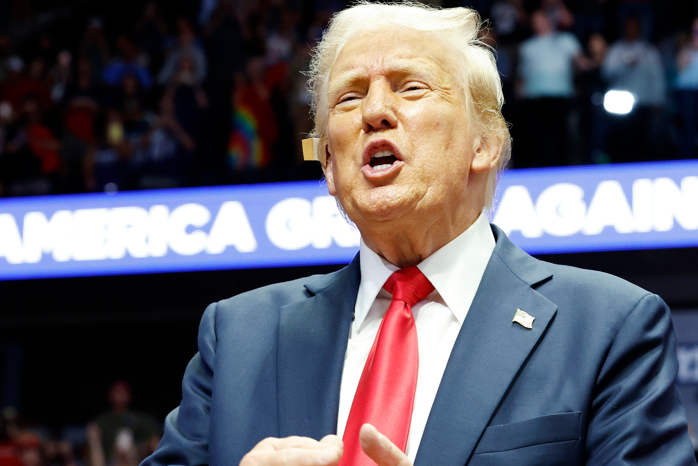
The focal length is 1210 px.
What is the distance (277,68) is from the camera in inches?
425

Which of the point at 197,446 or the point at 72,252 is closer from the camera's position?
the point at 197,446

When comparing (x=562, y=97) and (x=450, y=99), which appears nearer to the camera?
(x=450, y=99)

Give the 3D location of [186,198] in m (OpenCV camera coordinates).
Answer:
(-1.25, -0.27, 9.35)

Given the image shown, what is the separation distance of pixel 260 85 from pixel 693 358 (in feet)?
15.6

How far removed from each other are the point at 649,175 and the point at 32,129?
227 inches

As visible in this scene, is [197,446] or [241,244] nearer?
[197,446]

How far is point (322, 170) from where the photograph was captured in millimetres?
1978

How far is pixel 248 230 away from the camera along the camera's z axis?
9.13 meters

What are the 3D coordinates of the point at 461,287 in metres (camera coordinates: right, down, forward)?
(0.15, 0.07, 1.65)

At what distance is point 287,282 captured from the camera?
173 centimetres

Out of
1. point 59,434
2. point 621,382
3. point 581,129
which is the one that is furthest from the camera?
point 59,434

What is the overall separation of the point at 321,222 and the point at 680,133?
8.67ft

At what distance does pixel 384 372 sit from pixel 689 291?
8118 mm

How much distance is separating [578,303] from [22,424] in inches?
420

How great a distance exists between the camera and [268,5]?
1244 cm

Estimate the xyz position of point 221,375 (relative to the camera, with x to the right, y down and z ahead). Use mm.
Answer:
(-172, 192, 1628)

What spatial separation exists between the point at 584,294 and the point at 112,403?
10.8 meters

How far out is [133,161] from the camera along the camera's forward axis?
9979 mm

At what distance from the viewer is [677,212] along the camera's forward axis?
26.9 ft

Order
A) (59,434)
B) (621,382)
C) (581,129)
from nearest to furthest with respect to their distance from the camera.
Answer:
(621,382) → (581,129) → (59,434)

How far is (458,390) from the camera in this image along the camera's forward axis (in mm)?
1469

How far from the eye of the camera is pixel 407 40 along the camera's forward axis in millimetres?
1687
